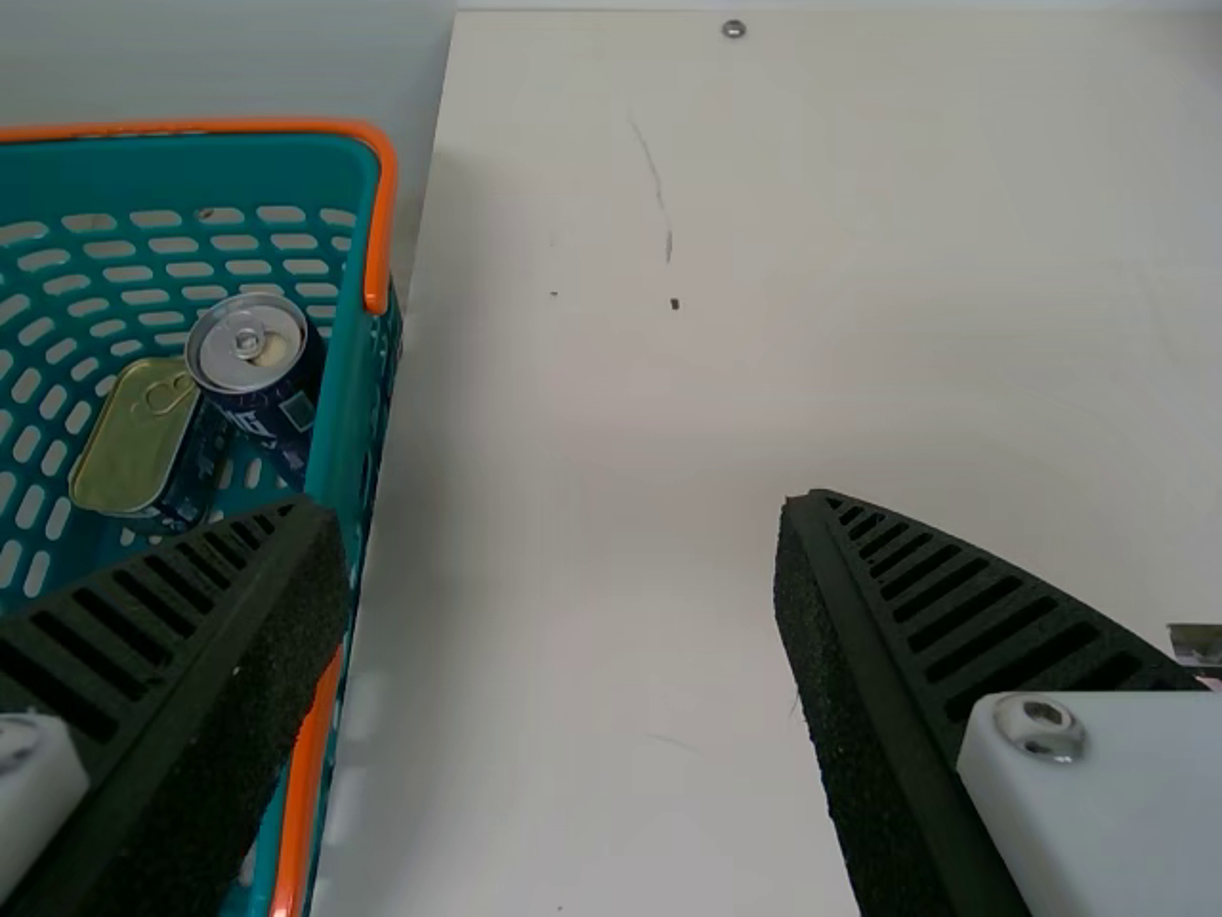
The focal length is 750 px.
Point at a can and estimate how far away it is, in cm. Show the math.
Location: (256, 354)
Edge pixels: (231, 422), (320, 339)
Apparent size = sqrt((320 - 231)^2 + (422 - 339)^2) = 122 px
Actual size ≈ 5.6 cm
Distance from the camera = focal length * actual size / apparent size = 750 * 5.6 / 122 = 34.4 cm
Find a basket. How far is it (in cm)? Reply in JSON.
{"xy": [134, 224], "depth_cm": 39.8}
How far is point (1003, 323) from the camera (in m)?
0.351
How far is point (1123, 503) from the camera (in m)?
0.310
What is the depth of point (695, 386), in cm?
33.7
